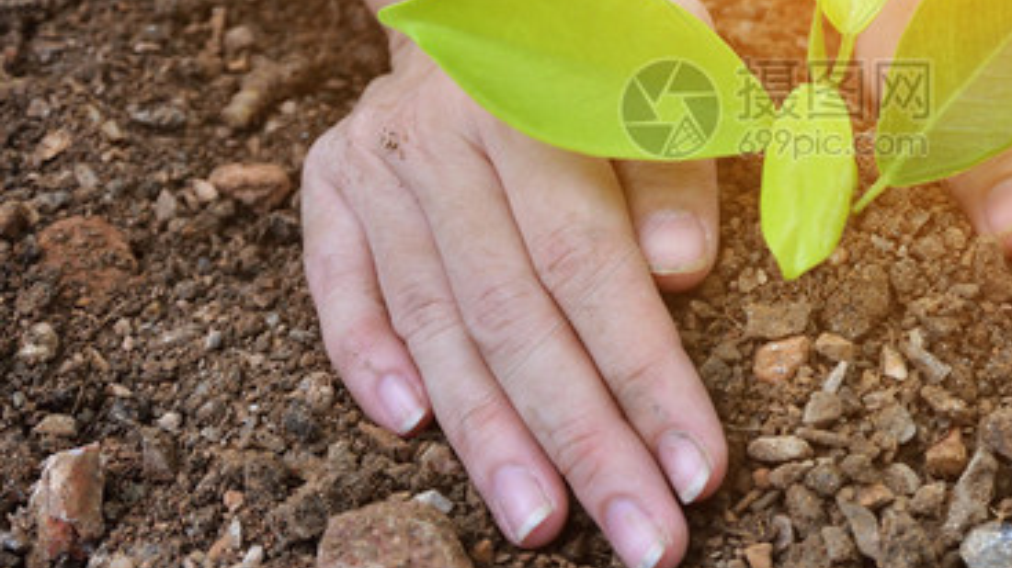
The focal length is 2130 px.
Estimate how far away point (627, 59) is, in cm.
51.8
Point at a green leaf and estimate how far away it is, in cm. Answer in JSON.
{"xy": [588, 64], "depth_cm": 51.6}
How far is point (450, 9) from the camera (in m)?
0.50
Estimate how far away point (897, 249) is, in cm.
55.7
